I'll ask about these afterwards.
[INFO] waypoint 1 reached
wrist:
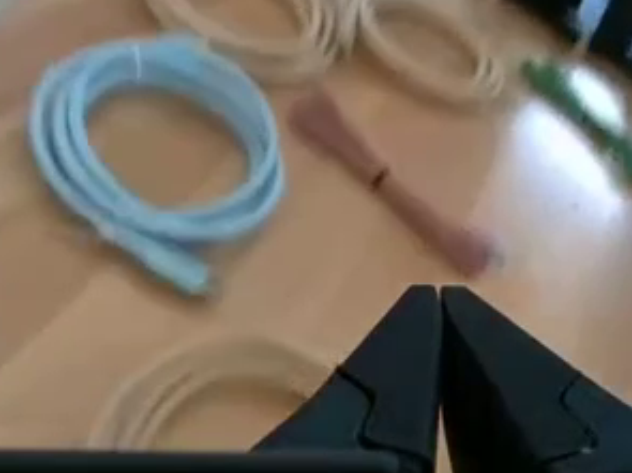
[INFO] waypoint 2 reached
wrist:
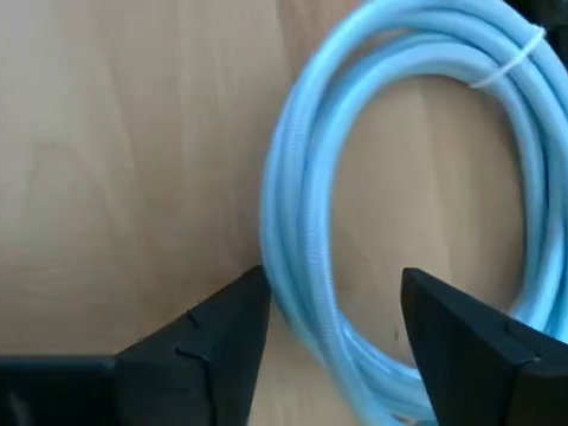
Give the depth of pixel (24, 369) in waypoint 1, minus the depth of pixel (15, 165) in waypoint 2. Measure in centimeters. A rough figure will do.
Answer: 20
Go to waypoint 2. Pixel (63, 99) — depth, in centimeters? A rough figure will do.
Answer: 9
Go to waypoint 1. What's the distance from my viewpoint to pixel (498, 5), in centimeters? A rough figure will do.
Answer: 69
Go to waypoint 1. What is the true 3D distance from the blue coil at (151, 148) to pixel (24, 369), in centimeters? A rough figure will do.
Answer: 14
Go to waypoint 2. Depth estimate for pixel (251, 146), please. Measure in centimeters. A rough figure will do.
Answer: 11
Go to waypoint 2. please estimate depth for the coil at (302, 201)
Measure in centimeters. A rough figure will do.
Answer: 10
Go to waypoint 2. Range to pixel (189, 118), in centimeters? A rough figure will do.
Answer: 10
